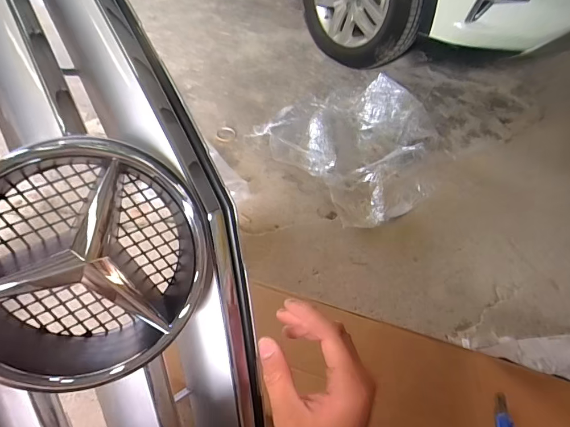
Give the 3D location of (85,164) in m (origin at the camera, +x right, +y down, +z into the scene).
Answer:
(-0.174, -0.043, 0.321)

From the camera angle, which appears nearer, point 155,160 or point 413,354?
point 155,160

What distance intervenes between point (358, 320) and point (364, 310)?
205mm

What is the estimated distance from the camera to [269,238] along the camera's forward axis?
1149 millimetres

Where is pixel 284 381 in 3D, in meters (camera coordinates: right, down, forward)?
(-0.001, 0.132, 0.288)

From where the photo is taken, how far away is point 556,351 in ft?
3.018

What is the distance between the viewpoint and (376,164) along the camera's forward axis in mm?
1360

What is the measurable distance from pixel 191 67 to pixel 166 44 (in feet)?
0.806

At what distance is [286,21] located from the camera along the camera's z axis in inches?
91.02

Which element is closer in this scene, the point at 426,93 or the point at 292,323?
the point at 292,323

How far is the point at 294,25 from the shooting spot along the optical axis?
7.575 ft

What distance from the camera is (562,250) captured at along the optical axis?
3.648 feet

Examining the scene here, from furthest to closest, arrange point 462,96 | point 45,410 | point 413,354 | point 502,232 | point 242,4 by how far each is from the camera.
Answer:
1. point 242,4
2. point 462,96
3. point 502,232
4. point 413,354
5. point 45,410

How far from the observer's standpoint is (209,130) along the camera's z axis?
1.537 meters

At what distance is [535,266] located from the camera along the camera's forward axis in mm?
1103

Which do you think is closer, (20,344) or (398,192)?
(20,344)

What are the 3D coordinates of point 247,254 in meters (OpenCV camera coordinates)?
(-0.113, 0.124, 1.101)

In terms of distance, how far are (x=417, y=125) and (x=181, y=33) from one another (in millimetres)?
1444

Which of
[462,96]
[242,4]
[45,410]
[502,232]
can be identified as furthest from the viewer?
[242,4]

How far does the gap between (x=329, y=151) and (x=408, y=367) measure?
85.3cm

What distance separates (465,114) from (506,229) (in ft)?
2.415

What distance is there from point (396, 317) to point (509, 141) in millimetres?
1096

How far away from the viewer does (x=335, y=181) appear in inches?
51.76
